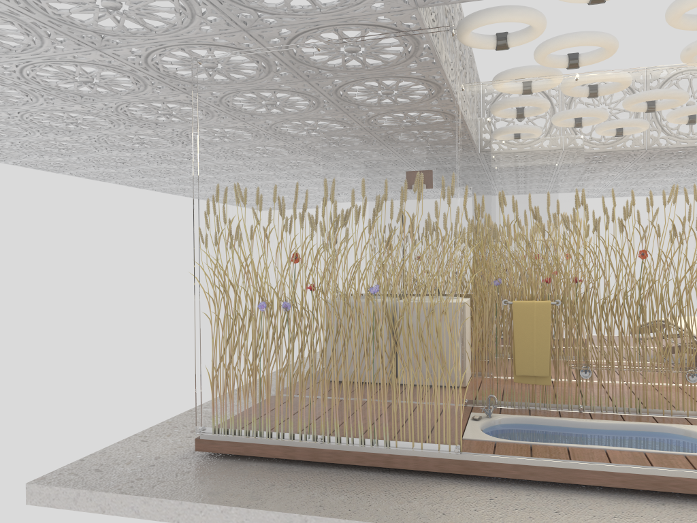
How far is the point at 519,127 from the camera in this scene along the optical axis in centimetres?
476

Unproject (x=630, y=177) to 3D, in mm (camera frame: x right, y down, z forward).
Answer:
(2119, -631, 4533)

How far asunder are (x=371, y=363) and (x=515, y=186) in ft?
6.40

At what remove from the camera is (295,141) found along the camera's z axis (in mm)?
3951

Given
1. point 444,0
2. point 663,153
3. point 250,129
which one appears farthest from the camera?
point 663,153

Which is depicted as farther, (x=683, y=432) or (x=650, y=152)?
(x=650, y=152)

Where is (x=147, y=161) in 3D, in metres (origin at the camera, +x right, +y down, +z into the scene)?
(-3.18, -1.58, 9.55)

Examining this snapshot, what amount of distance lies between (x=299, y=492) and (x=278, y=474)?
35cm

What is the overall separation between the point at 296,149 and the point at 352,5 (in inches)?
37.9

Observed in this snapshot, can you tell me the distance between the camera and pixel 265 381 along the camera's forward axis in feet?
13.2

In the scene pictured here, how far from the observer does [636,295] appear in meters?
4.53

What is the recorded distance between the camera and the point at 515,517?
315cm

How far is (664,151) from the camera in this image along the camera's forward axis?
447cm

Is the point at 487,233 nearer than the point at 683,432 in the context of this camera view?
No

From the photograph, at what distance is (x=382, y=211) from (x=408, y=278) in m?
0.45

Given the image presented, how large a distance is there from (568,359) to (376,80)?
2.58 m

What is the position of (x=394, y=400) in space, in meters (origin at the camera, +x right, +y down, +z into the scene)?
(0.29, 0.87, 3.77)

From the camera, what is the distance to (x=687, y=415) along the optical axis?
443 cm

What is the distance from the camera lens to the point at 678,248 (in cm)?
445

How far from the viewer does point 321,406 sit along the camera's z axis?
3905 mm

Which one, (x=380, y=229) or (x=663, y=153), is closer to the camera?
(x=380, y=229)

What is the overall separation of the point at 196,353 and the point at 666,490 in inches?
118

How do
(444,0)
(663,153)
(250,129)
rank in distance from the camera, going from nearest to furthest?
(444,0) < (250,129) < (663,153)
